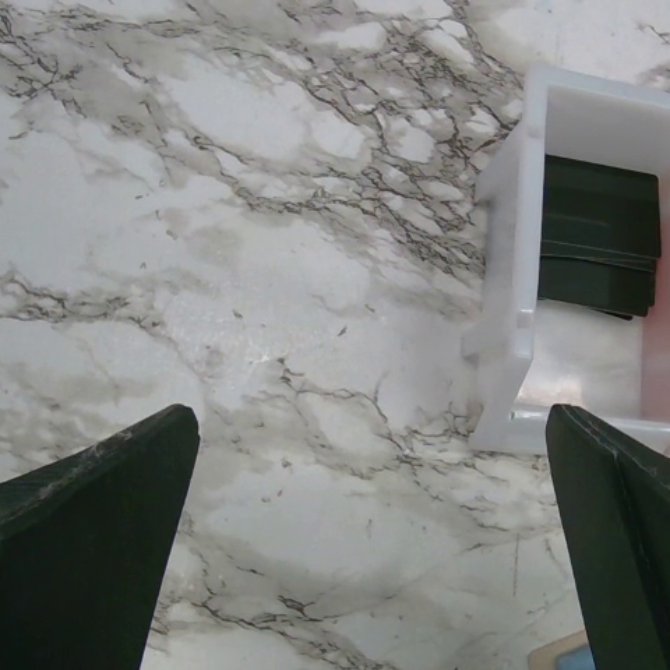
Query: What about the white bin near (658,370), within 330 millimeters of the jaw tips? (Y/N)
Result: Y
